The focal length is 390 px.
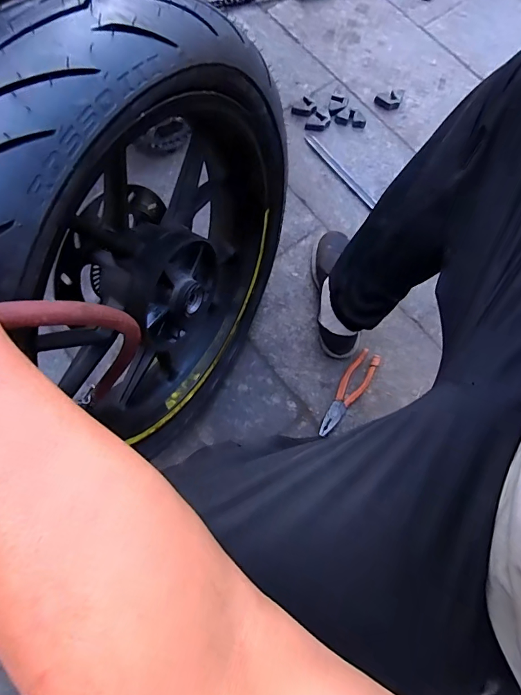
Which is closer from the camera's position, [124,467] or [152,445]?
[124,467]

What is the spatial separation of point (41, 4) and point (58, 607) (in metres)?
0.35

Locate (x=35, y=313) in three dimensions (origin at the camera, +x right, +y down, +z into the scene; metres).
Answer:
(-0.148, -0.022, 0.255)

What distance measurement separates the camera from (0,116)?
0.23 meters

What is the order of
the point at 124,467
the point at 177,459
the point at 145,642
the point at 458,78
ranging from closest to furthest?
the point at 145,642 < the point at 124,467 < the point at 177,459 < the point at 458,78

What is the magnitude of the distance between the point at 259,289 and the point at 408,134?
23.67 inches

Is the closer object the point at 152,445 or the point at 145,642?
the point at 145,642

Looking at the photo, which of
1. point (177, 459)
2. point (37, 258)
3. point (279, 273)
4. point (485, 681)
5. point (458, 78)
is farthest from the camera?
point (458, 78)

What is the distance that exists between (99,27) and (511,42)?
1.28m

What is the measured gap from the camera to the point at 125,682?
13.9 centimetres

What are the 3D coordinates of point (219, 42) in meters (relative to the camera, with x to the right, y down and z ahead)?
(-0.036, -0.269, 0.342)

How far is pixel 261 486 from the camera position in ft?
0.94

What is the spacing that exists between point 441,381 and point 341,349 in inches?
14.85

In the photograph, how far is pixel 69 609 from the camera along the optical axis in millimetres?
147

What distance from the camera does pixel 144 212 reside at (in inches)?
20.82

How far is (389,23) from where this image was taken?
1.07 metres

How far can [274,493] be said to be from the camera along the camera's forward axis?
28.5cm

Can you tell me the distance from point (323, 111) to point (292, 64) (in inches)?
6.87

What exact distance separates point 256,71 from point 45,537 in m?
0.45

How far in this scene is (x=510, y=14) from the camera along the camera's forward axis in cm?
110.2

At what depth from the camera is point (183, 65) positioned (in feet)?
0.99

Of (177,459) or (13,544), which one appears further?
(177,459)

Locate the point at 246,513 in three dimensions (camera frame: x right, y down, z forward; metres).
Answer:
(-0.010, 0.114, 0.268)
